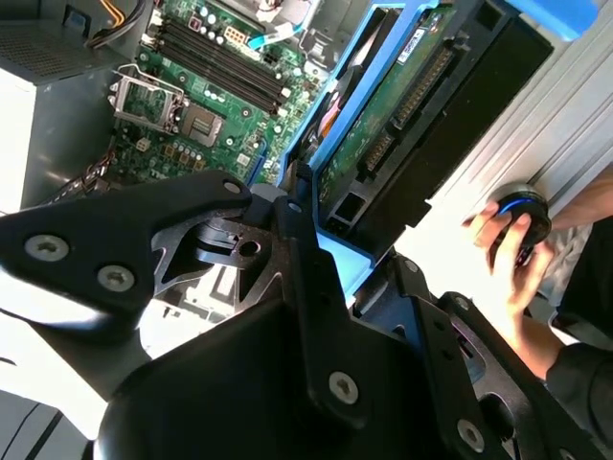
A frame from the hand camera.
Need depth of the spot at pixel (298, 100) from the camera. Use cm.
40.2
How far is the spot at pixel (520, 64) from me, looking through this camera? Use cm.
10.3
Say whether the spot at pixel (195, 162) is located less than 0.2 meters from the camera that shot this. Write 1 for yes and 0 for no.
0
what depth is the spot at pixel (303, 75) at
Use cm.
38.9
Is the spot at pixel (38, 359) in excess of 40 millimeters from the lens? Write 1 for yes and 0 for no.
1
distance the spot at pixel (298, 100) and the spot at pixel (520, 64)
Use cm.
32.0
